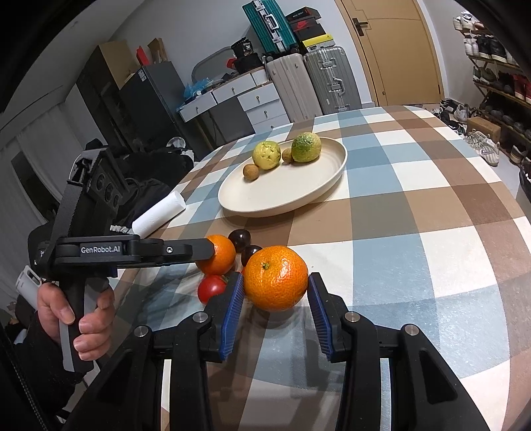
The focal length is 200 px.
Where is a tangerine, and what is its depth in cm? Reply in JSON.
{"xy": [275, 280], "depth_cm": 10.7}
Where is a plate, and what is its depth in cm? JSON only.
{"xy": [286, 187], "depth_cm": 27.8}
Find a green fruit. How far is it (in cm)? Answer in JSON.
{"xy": [305, 147], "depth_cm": 28.2}
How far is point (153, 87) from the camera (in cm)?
142.3
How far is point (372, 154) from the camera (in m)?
0.267
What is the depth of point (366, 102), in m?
1.732
